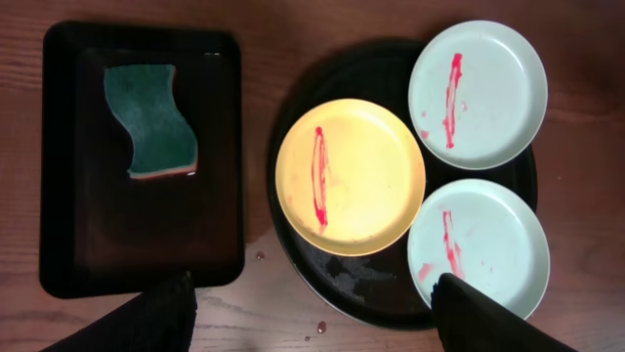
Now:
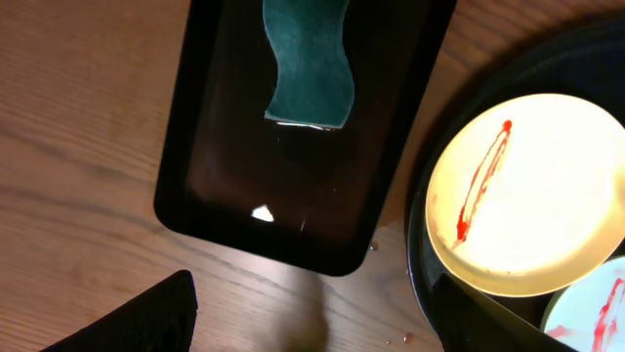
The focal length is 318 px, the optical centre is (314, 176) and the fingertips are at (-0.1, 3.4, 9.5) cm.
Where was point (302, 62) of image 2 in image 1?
[147, 128]
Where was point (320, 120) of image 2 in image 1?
[175, 165]
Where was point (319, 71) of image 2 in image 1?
[163, 131]
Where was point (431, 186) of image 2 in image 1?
[282, 190]
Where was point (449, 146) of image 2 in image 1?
[281, 156]
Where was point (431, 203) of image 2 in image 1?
[288, 203]
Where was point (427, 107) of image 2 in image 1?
[259, 136]
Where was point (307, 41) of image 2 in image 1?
[146, 112]
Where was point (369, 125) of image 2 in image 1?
[219, 161]
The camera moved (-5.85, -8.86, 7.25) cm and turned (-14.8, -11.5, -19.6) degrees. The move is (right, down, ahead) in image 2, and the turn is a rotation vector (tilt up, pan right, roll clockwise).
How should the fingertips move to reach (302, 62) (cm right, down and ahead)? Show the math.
Same point in image 1: (147, 128)
Lens distortion: small
Without the rotation = (147, 128) rotated by (14.8, 11.5, 19.6) degrees = (249, 2)
Parallax in y = 2 - 62 = -60 px
Pixels from centre = 2 - 176 = -174 px
Depth = (focal length × move down - pixels from centre × move ahead) / parallax = (318 × (-8.86) - (-174) × 7.25) / (-60) = (-2817.48 - (-1261.5)) / (-60) = -1555.98 / (-60) = 25.9 cm
Right of the camera = (x - centre x) × depth / focal length = (302 - 314) × 25.9 / 318 = -1.0 cm
Down from the camera = (y - centre y) × depth / focal length = (62 - 176) × 25.9 / 318 = -9.3 cm
From the fingertips = (right, down, depth) - fingertips = (-1.0, -9.3, 25.9) - (-0.1, 3.4, 9.5) = (-0.9, -12.7, 16.4) cm
Between the fingers? no
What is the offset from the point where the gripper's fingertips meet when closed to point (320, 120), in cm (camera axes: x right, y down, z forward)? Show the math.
Same point in image 1: (175, 165)
Lens distortion: small
Without the rotation = (175, 165) rotated by (14.8, 11.5, 19.6) degrees = (264, 49)
Parallax in y = 49 - 120 = -71 px
Pixels from centre = 49 - 176 = -127 px
Depth = (focal length × move down - pixels from centre × move ahead) / parallax = (318 × (-8.86) - (-127) × 7.25) / (-71) = (-2817.48 - (-920.75)) / (-71) = -1896.73 / (-71) = 26.7 cm
Right of the camera = (x - centre x) × depth / focal length = (320 - 314) × 26.7 / 318 = 0.5 cm
Down from the camera = (y - centre y) × depth / focal length = (120 - 176) × 26.7 / 318 = -4.7 cm
From the fingertips = (right, down, depth) - fingertips = (0.5, -4.7, 26.7) - (-0.1, 3.4, 9.5) = (0.6, -8.1, 17.2) cm
Between the fingers? no
